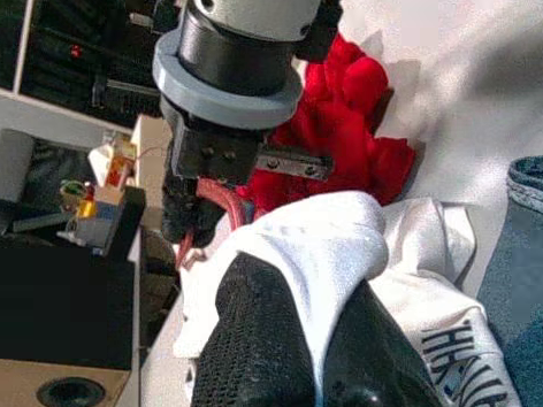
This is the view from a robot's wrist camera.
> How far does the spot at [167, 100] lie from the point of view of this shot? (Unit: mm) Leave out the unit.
202
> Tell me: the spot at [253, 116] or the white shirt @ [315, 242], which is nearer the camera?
white shirt @ [315, 242]
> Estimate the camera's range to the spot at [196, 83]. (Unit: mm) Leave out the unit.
191
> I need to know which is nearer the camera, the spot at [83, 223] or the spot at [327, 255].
spot at [327, 255]
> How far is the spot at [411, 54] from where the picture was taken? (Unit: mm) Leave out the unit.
328
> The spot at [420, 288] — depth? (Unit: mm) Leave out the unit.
200
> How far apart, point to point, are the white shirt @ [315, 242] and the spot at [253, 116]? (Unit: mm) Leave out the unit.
122
